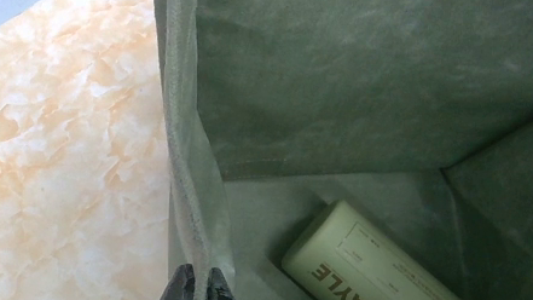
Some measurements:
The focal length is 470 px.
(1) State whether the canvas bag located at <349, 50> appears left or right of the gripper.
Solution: Right
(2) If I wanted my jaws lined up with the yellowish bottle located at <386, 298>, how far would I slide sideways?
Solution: Right: 125 millimetres
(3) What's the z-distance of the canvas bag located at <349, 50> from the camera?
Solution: 233 millimetres
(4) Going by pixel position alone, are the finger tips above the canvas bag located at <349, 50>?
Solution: No
